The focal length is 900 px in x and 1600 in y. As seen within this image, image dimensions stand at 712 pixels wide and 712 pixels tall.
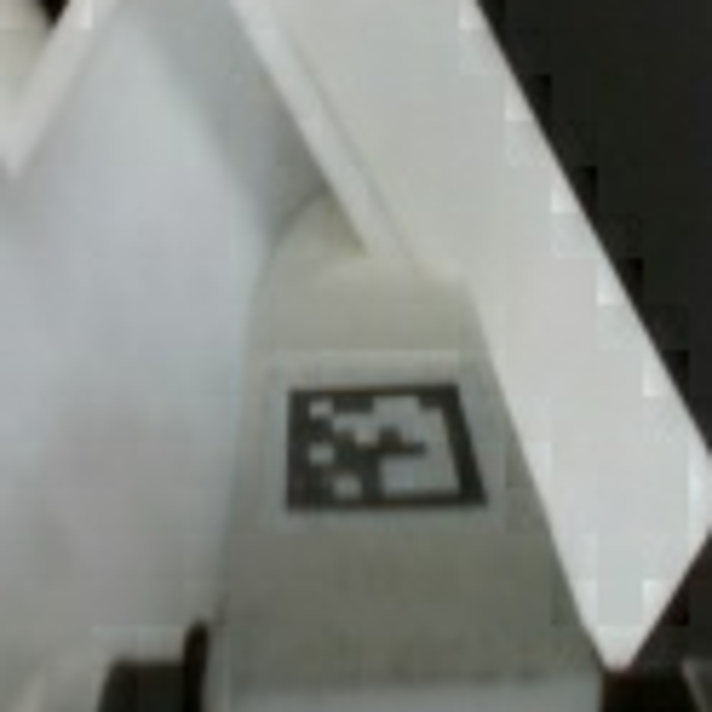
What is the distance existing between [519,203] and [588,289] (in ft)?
0.043

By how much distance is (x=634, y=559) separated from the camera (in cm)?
14.4

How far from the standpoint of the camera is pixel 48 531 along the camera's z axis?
164 mm

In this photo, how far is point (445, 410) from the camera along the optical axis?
0.088m

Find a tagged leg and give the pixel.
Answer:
[381,536]

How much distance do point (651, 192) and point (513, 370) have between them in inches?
1.68

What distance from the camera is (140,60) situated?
150 mm

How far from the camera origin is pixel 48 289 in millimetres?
156

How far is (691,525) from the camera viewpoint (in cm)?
14.5

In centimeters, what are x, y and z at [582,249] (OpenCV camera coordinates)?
(3.3, -0.9, 13.3)

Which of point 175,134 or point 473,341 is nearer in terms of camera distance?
point 473,341

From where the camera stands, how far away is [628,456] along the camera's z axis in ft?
0.462

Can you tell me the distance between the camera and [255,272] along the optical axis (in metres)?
0.158

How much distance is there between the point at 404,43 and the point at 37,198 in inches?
2.66

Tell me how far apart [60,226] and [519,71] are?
8.1 centimetres

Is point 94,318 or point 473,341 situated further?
point 94,318

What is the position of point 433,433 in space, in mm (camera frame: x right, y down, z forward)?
(7, 4, 86)

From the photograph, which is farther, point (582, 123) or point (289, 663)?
point (582, 123)
